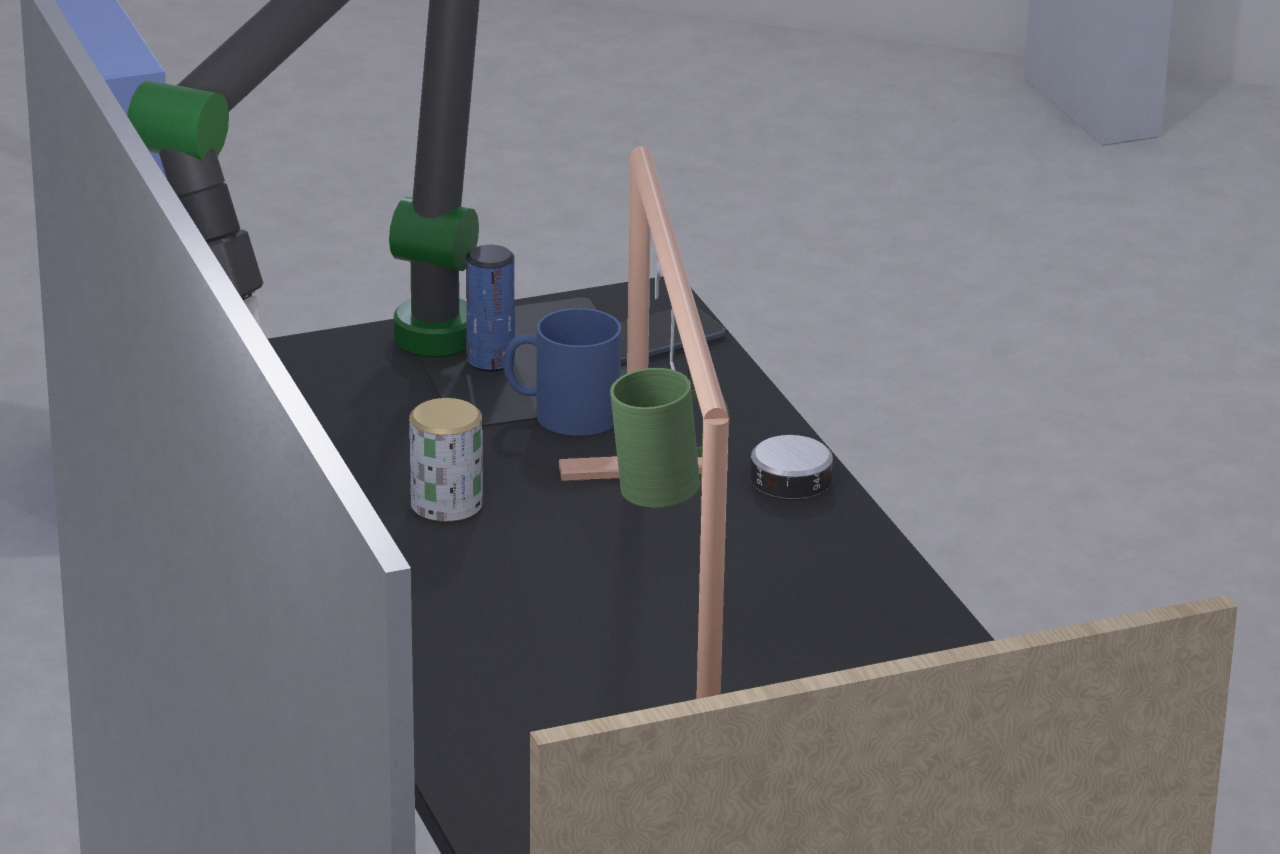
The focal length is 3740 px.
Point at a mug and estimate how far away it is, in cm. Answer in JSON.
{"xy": [656, 437], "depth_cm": 343.7}
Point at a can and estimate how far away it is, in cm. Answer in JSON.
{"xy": [489, 306], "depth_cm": 407.6}
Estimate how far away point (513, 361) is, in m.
4.13
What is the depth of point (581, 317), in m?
4.02
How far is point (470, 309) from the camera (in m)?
4.09
